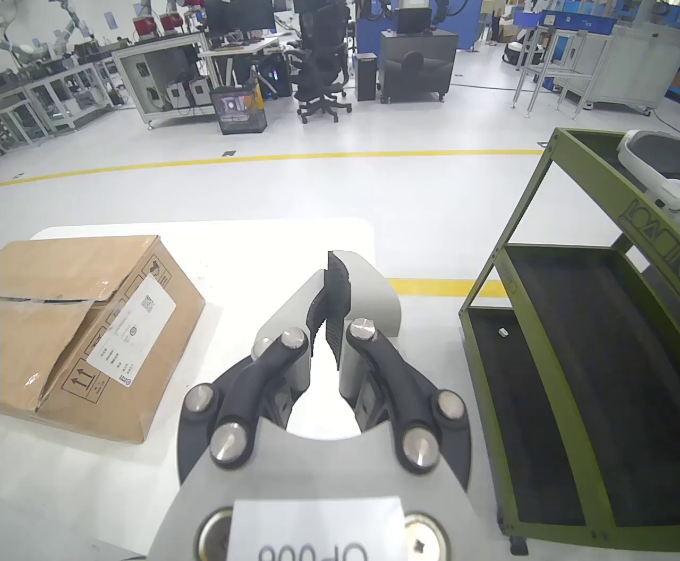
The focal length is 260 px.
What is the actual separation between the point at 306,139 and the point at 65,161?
2.789 m

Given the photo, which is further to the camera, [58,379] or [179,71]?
[179,71]

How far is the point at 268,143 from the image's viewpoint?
2.507 meters

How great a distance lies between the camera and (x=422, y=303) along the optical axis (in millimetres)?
1154

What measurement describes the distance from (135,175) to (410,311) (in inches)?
103.31

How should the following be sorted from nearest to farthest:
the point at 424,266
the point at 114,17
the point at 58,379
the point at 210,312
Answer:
the point at 58,379, the point at 210,312, the point at 424,266, the point at 114,17

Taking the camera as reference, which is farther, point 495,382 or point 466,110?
point 466,110

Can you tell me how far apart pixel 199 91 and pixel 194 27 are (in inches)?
28.01

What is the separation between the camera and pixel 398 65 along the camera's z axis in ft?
9.173

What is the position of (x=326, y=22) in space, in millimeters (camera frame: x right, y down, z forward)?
(-35, -2312, 2231)

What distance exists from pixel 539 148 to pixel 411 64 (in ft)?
5.631

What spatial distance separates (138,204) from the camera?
6.316 ft

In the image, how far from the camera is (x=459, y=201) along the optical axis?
65.76 inches

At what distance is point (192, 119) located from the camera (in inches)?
126.10

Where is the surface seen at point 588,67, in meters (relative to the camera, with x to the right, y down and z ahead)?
(2.703, -2.111, 2.271)

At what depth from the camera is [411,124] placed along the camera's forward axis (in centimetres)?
261.2

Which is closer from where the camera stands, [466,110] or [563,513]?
[563,513]

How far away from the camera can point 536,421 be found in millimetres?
652

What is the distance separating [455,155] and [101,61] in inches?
202.69

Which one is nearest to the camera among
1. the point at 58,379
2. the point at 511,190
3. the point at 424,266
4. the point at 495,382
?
the point at 58,379

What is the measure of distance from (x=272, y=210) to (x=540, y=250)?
148.9cm

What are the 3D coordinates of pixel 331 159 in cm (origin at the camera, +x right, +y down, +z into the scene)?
(0.6, -96.3, 219.5)

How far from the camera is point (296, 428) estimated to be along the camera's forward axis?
324 mm
